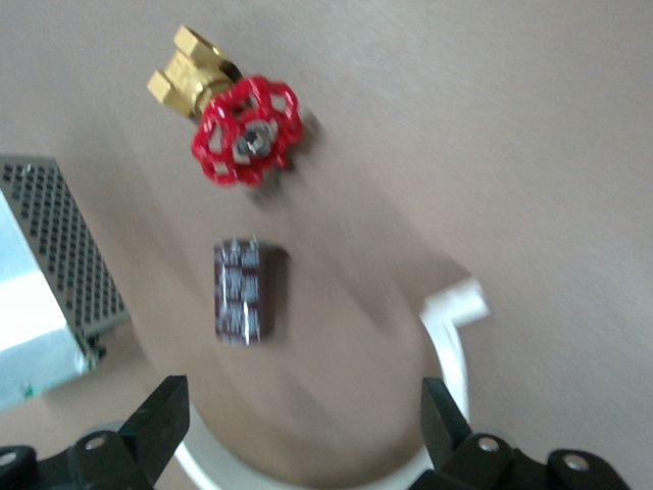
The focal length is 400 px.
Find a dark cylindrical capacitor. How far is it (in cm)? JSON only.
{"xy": [244, 290], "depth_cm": 18.3}
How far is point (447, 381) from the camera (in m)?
0.167
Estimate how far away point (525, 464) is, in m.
0.103
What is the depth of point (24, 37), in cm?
22.5
